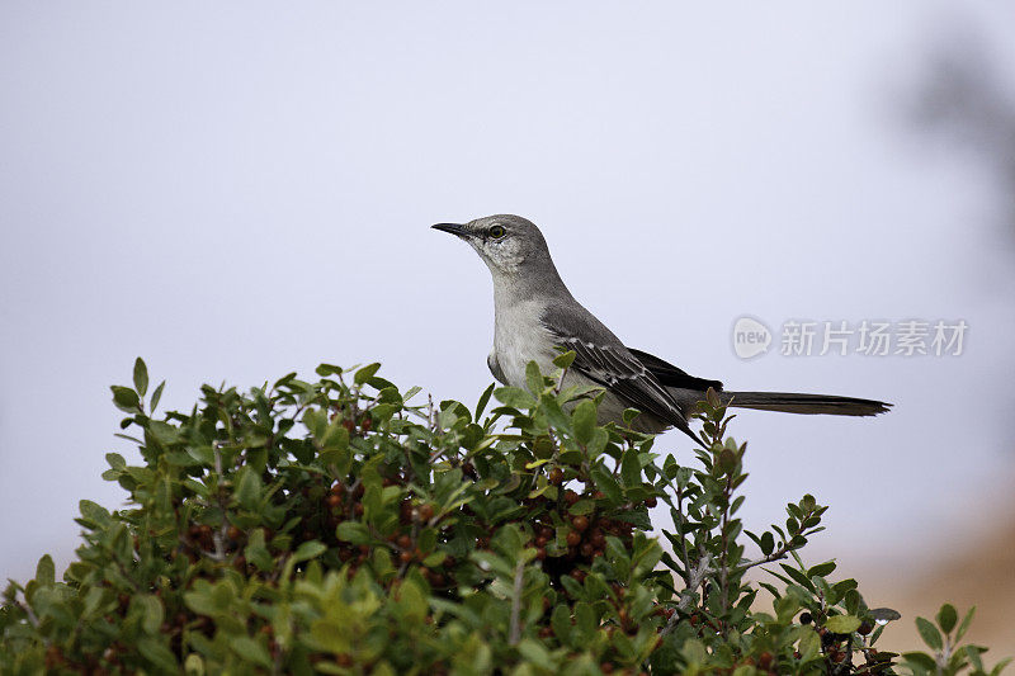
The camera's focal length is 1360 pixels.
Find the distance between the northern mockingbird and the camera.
approx. 65.4 cm
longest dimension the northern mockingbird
approx. 23.5 cm
